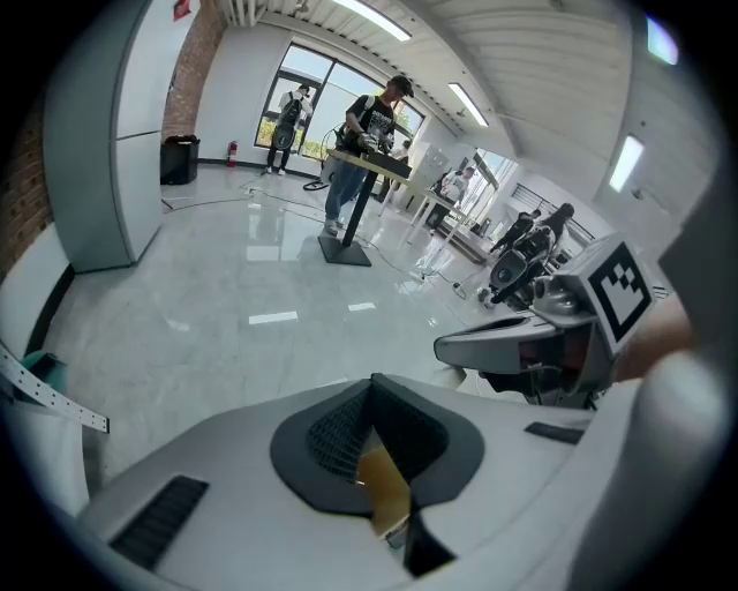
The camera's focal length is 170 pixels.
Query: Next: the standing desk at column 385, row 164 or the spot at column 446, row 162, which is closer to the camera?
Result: I'd say the standing desk at column 385, row 164.
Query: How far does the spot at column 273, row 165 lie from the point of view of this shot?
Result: Looks like 102.5in.
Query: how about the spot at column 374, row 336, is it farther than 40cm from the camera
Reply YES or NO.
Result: YES
